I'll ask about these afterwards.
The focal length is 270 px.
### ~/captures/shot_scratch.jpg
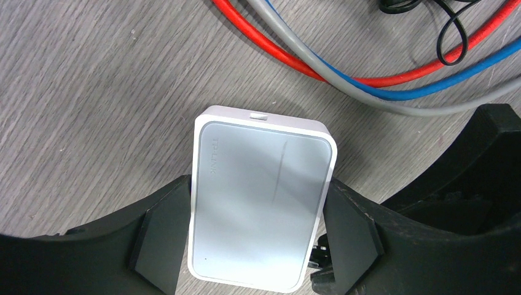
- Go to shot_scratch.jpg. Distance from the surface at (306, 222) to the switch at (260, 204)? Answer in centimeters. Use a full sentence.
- The 3D distance between the switch at (260, 204) and the surface at (306, 222) comes to 2.7 centimeters.
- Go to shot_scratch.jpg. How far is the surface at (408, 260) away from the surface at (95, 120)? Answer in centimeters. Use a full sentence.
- The segment joining the surface at (408, 260) and the surface at (95, 120) has a length of 15.1 centimeters.
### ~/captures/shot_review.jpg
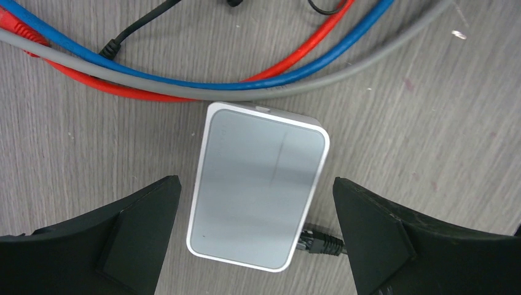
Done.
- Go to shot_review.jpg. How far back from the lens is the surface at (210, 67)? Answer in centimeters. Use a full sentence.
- The range from the camera to the surface at (210, 67) is 15.6 centimeters.
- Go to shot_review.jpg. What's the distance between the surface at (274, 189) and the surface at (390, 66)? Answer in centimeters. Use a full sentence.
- distance from the surface at (274, 189) to the surface at (390, 66) is roughly 9.8 centimeters
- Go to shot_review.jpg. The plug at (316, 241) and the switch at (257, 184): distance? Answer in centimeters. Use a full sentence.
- A string stretched from the plug at (316, 241) to the switch at (257, 184) would measure 6.0 centimeters.
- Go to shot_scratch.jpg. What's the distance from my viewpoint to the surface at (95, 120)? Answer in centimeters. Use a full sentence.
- In camera coordinates, the surface at (95, 120) has a depth of 14.0 centimeters.
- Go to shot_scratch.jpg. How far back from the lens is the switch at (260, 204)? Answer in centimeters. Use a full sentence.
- Seen from the camera, the switch at (260, 204) lies at a depth of 13.9 centimeters.
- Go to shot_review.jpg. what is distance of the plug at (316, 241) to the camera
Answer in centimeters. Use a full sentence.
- In camera coordinates, the plug at (316, 241) has a depth of 17.6 centimeters.
